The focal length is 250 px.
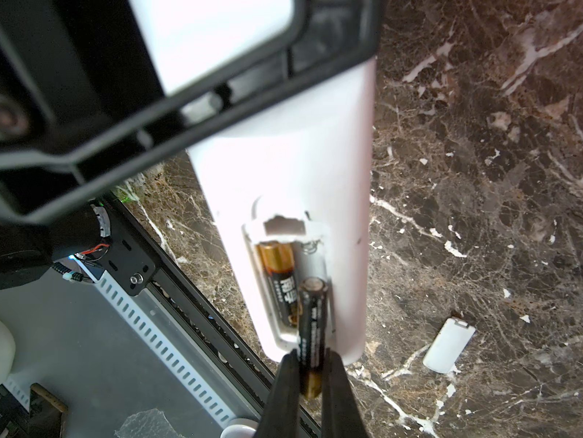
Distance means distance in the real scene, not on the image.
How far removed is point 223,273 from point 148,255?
0.097m

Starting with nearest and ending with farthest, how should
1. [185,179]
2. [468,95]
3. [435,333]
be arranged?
[468,95]
[435,333]
[185,179]

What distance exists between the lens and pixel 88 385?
1.370 feet

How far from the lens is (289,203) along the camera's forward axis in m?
0.065

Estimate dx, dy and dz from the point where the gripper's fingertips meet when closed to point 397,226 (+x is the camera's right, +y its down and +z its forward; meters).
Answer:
(0.094, -0.046, 0.129)

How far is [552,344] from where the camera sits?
20.0cm

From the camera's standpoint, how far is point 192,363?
1.105 feet

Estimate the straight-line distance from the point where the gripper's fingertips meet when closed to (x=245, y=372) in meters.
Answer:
0.265

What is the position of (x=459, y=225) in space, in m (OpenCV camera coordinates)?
(0.148, 0.006, 0.205)

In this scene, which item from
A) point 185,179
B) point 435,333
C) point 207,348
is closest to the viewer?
point 435,333

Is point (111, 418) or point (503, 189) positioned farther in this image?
point (111, 418)

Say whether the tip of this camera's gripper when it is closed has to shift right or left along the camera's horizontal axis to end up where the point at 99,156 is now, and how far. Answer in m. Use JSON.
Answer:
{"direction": "left", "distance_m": 0.043}

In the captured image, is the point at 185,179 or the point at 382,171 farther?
the point at 185,179

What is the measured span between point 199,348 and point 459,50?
402mm

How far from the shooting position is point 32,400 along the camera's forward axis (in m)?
0.460

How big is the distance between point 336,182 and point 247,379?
33.3 centimetres

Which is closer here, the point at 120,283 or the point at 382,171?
the point at 382,171

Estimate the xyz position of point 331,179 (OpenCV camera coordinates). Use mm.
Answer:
(10, -9, 60)

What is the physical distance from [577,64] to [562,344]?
0.212m

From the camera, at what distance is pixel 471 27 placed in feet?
0.580

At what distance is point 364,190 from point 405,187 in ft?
0.562

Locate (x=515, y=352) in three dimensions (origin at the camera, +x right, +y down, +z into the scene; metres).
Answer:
(0.210, 0.116, 0.211)

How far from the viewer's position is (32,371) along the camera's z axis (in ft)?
1.502

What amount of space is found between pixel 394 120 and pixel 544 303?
7.79 inches

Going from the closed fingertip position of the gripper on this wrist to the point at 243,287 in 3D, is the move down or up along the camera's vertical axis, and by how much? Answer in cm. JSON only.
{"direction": "up", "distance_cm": 3.0}

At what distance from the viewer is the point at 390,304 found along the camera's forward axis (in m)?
0.239

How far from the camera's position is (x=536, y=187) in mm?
182
